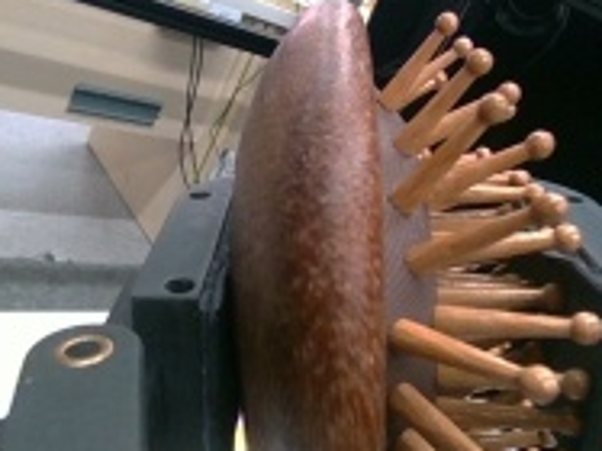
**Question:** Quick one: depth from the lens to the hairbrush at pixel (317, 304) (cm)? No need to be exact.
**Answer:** 7 cm

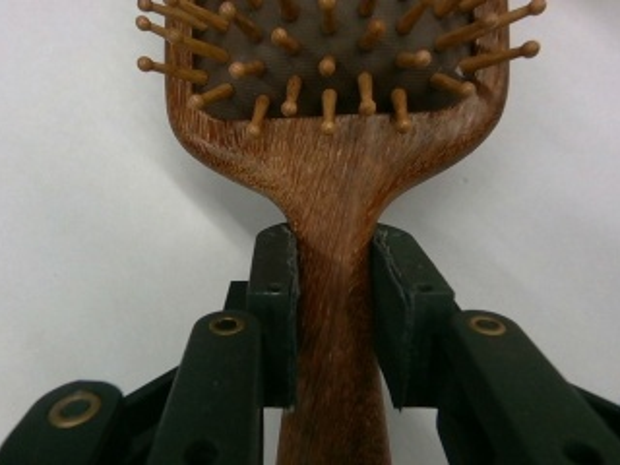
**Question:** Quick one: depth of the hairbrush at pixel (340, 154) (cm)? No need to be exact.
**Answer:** 9 cm

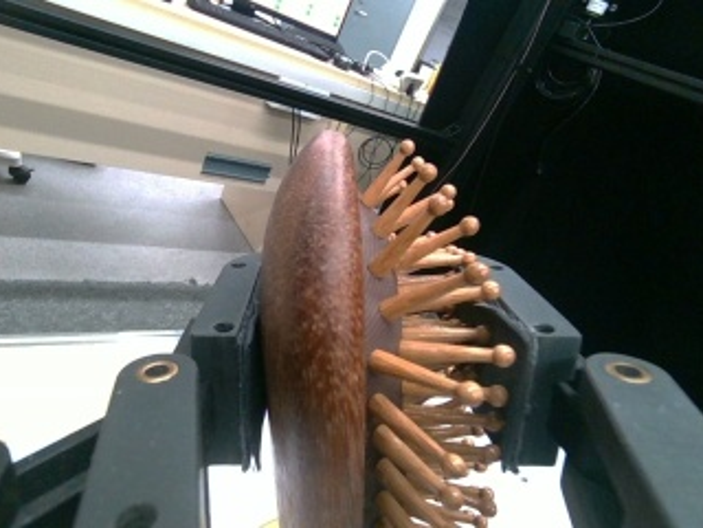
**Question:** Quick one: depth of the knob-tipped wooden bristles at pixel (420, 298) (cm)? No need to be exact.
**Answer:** 9 cm

